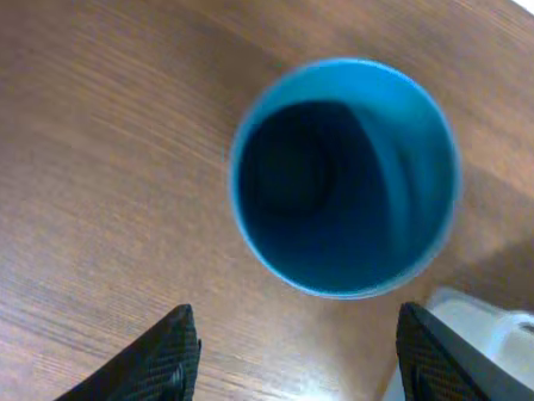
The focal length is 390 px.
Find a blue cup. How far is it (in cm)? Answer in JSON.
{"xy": [346, 174], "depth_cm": 28.2}
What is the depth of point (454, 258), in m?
0.344
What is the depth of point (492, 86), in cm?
34.3
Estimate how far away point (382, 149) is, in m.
0.213
